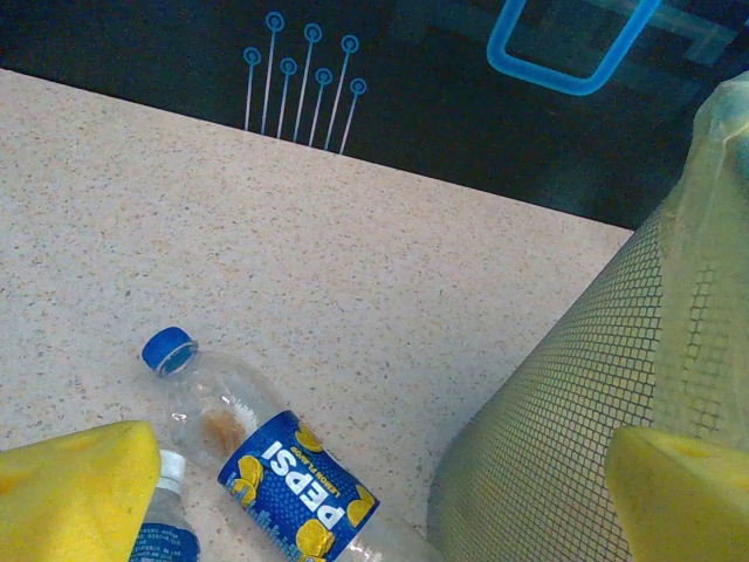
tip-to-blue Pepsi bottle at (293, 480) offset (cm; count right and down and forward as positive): -4.7, 13.5, 10.1
